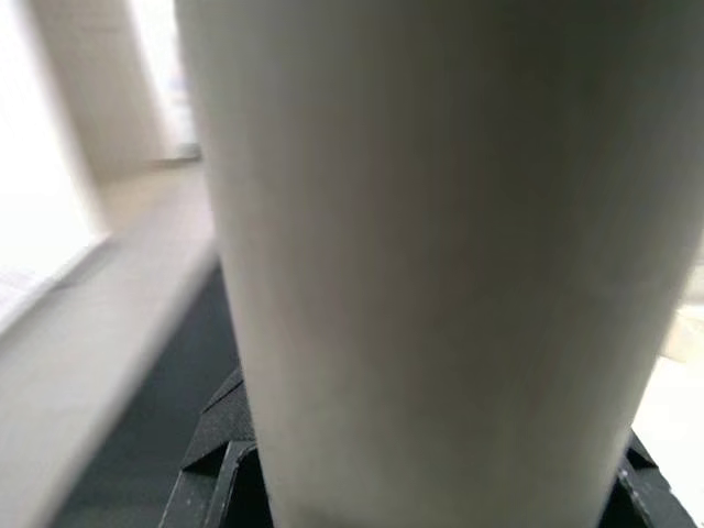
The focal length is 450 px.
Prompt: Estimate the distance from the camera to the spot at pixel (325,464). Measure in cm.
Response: 5.5 centimetres.

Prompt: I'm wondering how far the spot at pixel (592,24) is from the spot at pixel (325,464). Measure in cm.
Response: 5.3 centimetres.

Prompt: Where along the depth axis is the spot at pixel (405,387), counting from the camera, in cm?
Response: 4.7 centimetres.

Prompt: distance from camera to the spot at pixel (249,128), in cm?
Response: 4.0 centimetres.

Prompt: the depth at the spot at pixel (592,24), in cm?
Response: 3.3 centimetres.

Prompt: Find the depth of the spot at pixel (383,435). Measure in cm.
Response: 5.1 centimetres.

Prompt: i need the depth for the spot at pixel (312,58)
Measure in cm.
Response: 3.5 centimetres.

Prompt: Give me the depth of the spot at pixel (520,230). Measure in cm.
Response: 3.9 centimetres.

